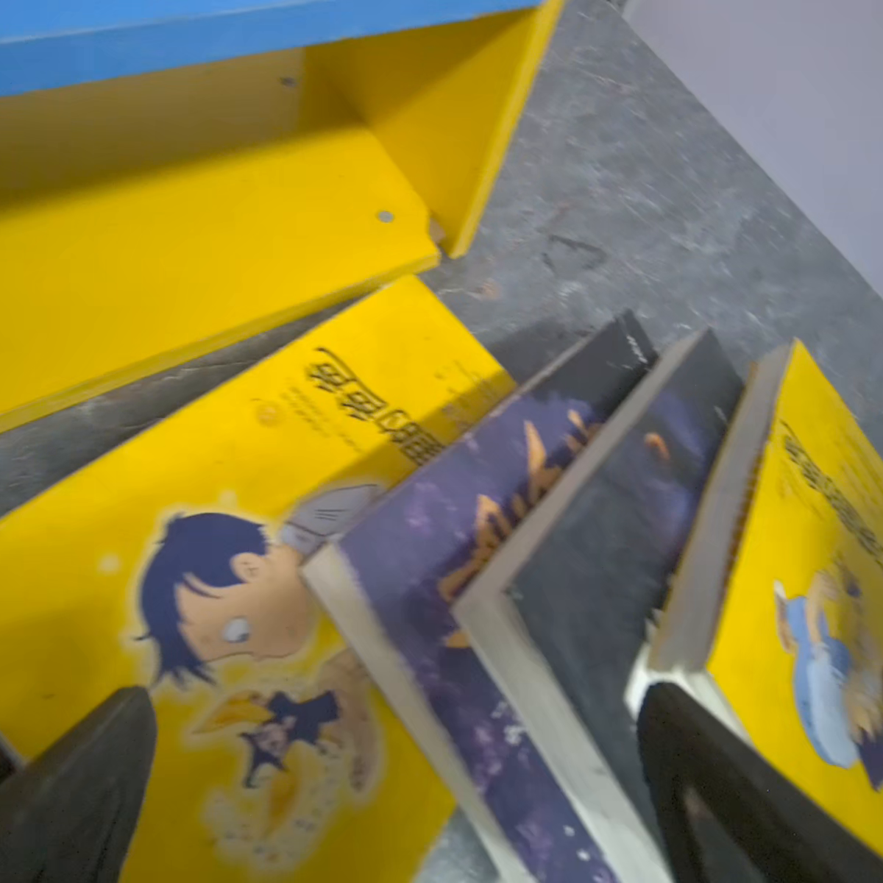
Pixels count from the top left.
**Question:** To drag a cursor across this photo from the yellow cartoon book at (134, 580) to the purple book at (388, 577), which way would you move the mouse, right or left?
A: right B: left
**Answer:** A

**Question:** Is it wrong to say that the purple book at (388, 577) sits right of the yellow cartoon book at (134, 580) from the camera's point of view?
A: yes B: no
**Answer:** B

